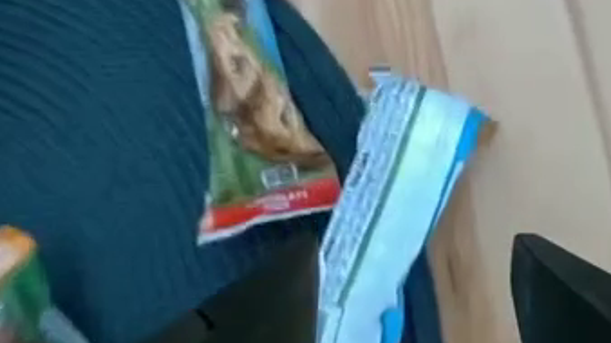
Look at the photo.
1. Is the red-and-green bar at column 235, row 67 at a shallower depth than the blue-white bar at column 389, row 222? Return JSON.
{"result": false}
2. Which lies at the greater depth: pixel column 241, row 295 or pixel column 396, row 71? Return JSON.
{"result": "pixel column 396, row 71"}
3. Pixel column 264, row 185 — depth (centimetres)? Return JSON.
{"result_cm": 16.9}
